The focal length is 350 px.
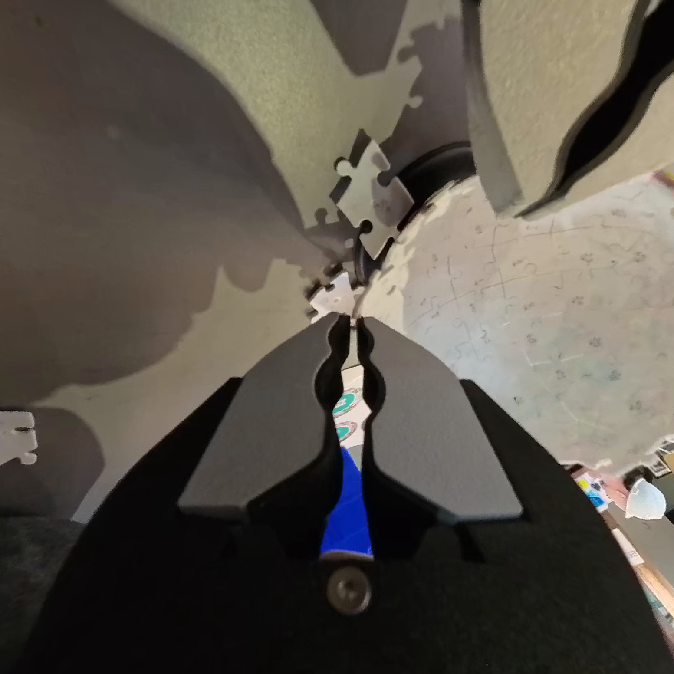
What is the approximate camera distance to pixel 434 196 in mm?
139

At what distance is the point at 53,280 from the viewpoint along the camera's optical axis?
0.410ft

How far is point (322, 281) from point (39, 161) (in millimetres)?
109

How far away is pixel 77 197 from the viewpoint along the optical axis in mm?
111

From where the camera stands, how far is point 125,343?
15.6cm

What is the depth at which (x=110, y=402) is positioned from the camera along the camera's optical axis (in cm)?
17.6

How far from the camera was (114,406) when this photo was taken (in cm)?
18.0

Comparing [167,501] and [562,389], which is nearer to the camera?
[167,501]

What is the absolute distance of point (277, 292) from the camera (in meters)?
0.170

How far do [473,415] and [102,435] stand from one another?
19.5cm

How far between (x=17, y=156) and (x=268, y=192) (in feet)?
0.228

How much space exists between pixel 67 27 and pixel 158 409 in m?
0.159

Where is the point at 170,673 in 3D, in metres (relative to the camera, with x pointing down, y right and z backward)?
(0.040, -0.020, -0.041)

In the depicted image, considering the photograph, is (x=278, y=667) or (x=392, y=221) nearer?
(x=278, y=667)

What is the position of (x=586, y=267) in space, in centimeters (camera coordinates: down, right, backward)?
(-2.9, 10.4, -14.2)

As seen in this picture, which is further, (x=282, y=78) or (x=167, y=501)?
(x=282, y=78)

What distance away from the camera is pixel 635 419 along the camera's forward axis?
0.129 meters

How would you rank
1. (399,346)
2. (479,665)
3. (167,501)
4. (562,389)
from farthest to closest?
(562,389)
(399,346)
(167,501)
(479,665)

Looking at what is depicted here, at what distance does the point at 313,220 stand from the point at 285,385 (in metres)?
0.085

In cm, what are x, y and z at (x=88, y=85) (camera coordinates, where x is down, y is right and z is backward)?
(-6.4, -6.3, -9.4)

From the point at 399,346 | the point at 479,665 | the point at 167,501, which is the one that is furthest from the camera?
the point at 399,346

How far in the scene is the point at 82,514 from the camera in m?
0.239

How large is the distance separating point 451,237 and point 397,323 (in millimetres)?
49
